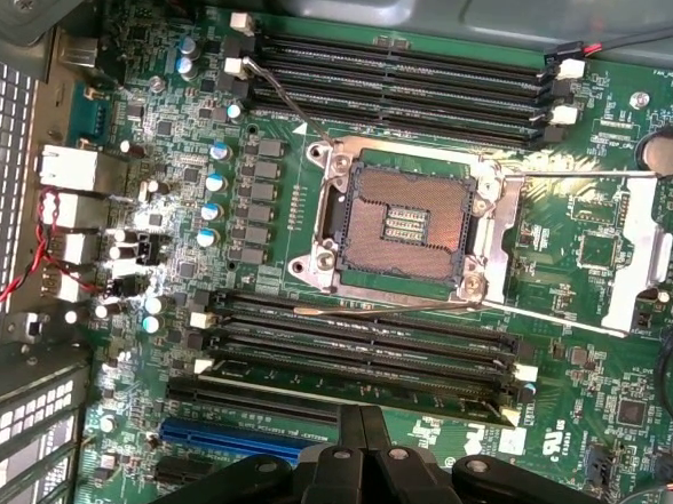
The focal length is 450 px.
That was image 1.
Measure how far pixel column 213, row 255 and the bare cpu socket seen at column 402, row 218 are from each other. 93 millimetres
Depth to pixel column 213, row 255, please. 219 millimetres
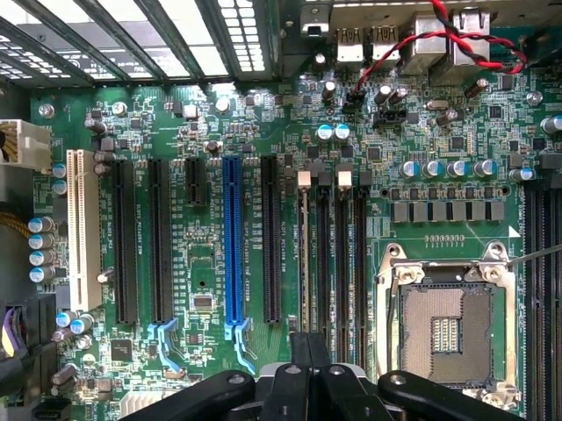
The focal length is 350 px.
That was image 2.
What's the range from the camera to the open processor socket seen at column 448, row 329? 190 millimetres
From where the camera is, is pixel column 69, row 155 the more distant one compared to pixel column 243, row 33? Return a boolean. true
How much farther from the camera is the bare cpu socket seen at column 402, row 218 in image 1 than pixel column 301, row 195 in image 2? 29 millimetres
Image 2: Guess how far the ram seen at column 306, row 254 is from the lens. 190 millimetres
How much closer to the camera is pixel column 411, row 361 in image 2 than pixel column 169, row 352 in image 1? 31 millimetres
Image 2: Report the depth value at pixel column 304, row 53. 191 millimetres
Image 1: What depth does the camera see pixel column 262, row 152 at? 213 millimetres
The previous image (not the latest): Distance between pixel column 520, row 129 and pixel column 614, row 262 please 77 millimetres
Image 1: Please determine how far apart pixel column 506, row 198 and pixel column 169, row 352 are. 177 millimetres
